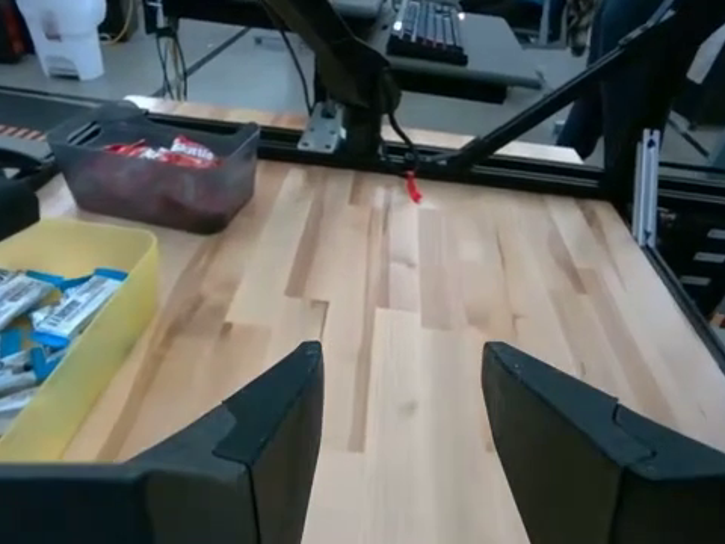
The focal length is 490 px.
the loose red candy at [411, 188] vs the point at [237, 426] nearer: The point at [237, 426].
